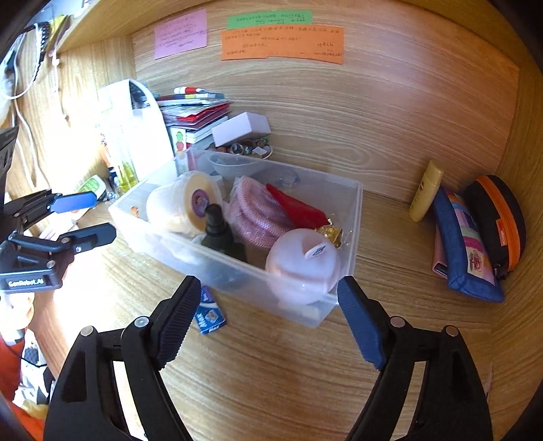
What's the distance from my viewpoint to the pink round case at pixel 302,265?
The pink round case at pixel 302,265 is at a depth of 15.2 cm.
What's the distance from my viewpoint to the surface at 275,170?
The surface at 275,170 is at a depth of 26.8 cm.
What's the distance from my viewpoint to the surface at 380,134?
The surface at 380,134 is at a depth of 27.6 cm.
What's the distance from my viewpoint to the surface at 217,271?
The surface at 217,271 is at a depth of 17.3 cm.
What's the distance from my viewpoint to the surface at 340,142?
The surface at 340,142 is at a depth of 31.5 cm.
